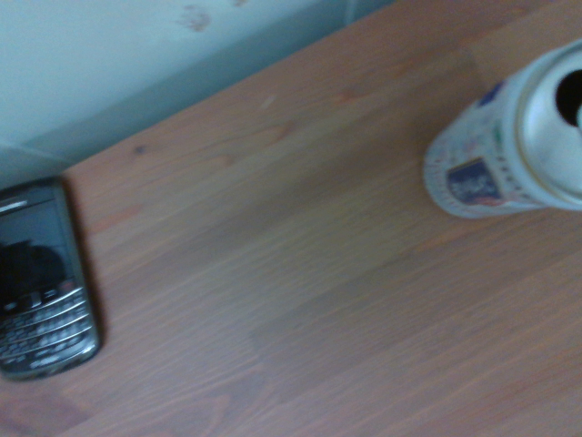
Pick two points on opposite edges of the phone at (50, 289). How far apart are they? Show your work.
True size: about 12.3 cm
Edge pixels: (50, 179), (50, 375)
Size in the image = 375 - 179 = 196 px
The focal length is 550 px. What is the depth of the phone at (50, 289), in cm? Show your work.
Distance = focal length * true size / size in the image = 550 * 12.3 / 196 = 34.5 cm
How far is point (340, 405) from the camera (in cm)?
34.3
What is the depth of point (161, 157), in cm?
36.0
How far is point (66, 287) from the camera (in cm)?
34.8
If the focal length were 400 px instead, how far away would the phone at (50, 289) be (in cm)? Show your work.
Distance = focal length * true size / size in the image = 400 * 12.3 / 196 = 25.1 cm
